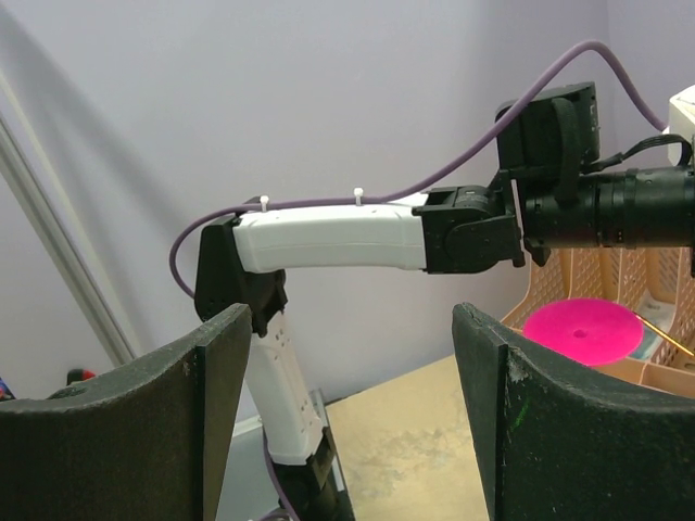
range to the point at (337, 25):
71.1 centimetres.
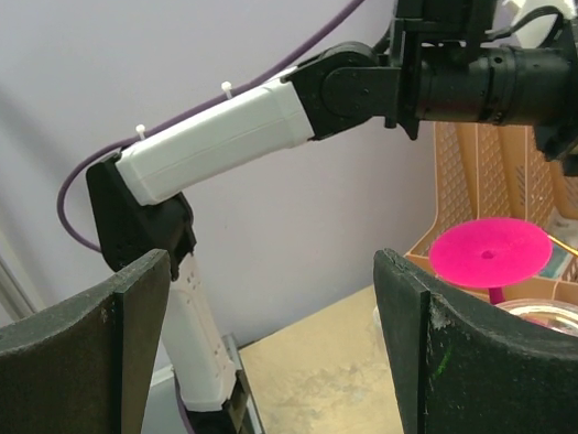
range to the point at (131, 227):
39.5 centimetres.
